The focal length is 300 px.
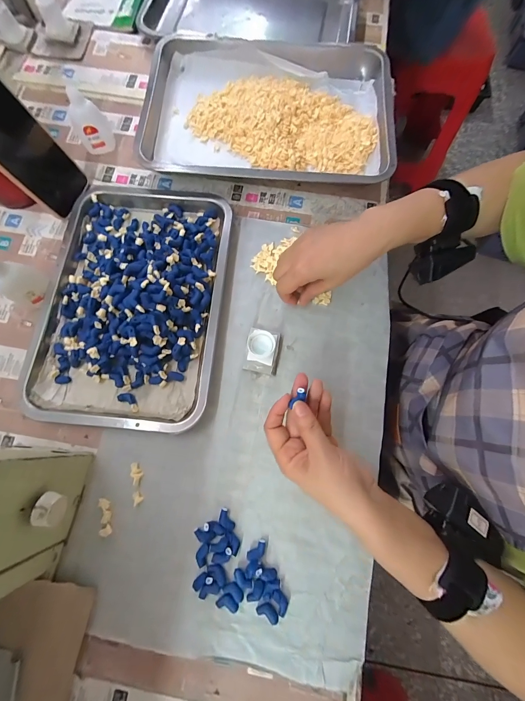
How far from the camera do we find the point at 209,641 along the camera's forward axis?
27.8 cm

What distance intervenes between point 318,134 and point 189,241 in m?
0.250

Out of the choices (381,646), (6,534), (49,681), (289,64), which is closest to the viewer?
(6,534)

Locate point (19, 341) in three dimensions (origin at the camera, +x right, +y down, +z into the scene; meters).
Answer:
(-0.300, -0.011, 0.360)

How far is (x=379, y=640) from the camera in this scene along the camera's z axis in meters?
0.864

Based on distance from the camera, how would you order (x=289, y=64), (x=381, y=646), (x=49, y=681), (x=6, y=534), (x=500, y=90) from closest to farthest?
(x=6, y=534) → (x=49, y=681) → (x=289, y=64) → (x=381, y=646) → (x=500, y=90)

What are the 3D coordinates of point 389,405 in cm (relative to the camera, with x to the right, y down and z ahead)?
(19.7, 8.5, 46.5)

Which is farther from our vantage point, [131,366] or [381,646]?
[381,646]

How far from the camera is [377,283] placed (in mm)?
382

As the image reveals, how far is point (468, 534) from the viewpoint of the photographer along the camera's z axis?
0.272 metres

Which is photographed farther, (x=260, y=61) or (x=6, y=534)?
(x=260, y=61)

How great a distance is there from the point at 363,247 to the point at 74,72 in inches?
21.82

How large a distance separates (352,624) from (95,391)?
1.173 feet

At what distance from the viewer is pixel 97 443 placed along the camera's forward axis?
0.329 meters

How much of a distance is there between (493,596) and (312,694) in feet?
0.597

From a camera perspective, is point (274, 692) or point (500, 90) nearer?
point (274, 692)

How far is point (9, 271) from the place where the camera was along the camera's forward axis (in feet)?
1.041

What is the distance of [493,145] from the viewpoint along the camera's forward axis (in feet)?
4.421

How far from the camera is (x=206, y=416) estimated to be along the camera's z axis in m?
0.339

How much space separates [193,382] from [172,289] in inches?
4.35

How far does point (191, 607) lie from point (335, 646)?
13.8cm

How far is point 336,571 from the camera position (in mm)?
294

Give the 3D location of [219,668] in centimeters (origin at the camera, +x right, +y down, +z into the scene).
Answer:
(-4.0, 29.2, 27.3)
